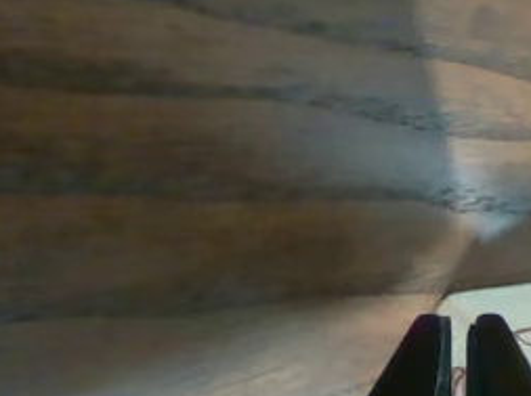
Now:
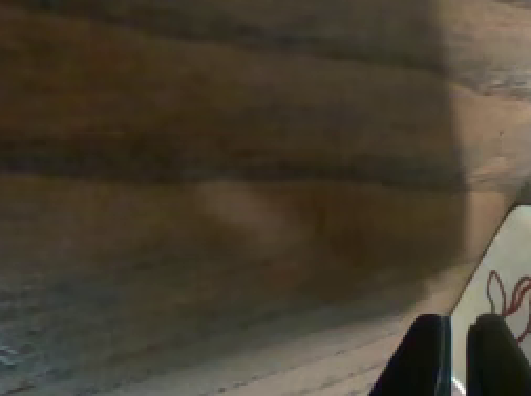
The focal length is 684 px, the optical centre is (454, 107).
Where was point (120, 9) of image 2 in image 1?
[169, 187]
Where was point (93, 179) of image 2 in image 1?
[144, 317]
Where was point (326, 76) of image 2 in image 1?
[328, 215]
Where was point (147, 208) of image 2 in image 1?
[185, 335]
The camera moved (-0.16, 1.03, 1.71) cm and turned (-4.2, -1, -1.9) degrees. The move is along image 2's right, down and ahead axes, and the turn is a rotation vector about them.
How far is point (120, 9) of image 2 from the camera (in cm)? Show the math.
Match in image 1: (169, 187)
Lens distortion: small
Without the rotation = (169, 187) rotated by (4.2, 1, 1.9) degrees = (183, 127)
Disparity in y = 127 − 9 = 118 px
Pixels from centre = 127 − 107 = 20 px
Depth = (focal length × move down − pixels from centre × move ahead) ÷ disparity = (684 × 1.03 − 20 × 1.71) ÷ 118 = (704.52 − 34.2) ÷ 118 = 670.32 ÷ 118 = 5.7 cm
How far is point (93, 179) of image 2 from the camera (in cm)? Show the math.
Match in image 1: (144, 317)
Lens distortion: small
Without the rotation = (144, 317) rotated by (4.2, 1, 1.9) degrees = (158, 252)
Disparity in y = 252 − 179 = 73 px
Pixels from centre = 252 − 107 = 145 px
Depth = (focal length × move down − pixels from centre × move ahead) ÷ disparity = (684 × 1.03 − 145 × 1.71) ÷ 73 = (704.52 − 247.95) ÷ 73 = 456.57 ÷ 73 = 6.3 cm
